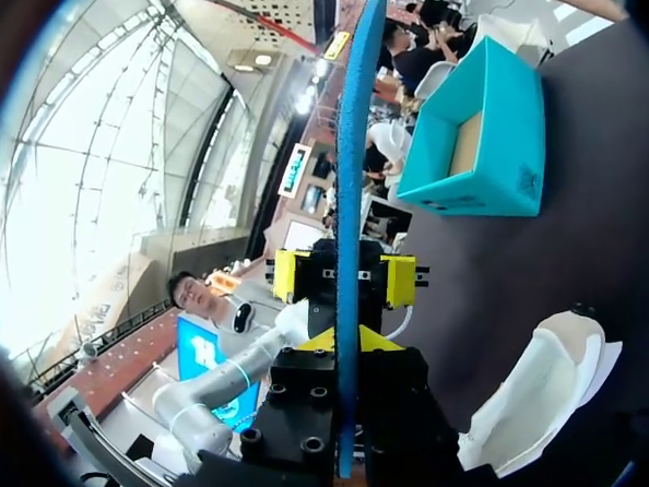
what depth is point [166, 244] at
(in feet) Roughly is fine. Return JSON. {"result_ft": 15}
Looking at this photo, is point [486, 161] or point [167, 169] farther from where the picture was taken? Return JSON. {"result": "point [167, 169]"}
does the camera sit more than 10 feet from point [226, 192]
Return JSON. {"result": true}
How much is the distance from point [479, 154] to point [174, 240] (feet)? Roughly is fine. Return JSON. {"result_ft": 20}
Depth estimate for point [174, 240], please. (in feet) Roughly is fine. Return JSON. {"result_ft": 16}
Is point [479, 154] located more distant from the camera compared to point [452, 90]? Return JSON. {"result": false}
